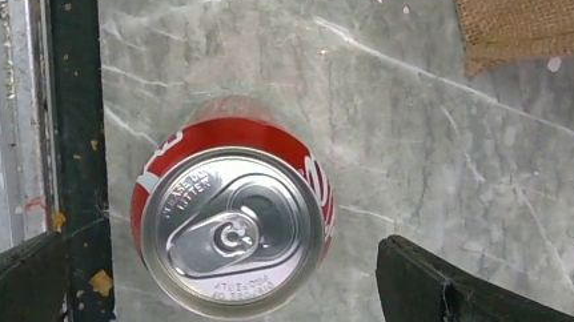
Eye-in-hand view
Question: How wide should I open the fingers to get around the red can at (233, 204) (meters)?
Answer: 0.061 meters.

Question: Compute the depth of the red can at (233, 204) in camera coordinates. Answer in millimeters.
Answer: 151 millimeters.

